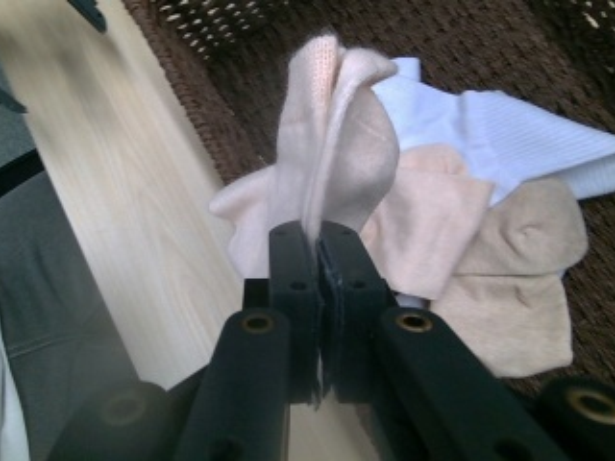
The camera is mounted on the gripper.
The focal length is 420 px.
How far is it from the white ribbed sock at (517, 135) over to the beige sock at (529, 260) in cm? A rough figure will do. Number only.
8
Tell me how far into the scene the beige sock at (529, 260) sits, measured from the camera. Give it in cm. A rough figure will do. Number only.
27
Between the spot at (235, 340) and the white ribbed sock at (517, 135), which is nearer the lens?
spot at (235, 340)
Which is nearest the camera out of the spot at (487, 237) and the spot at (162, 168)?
spot at (487, 237)
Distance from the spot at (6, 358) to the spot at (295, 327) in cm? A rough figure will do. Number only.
46
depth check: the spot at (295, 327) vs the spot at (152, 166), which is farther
spot at (152, 166)
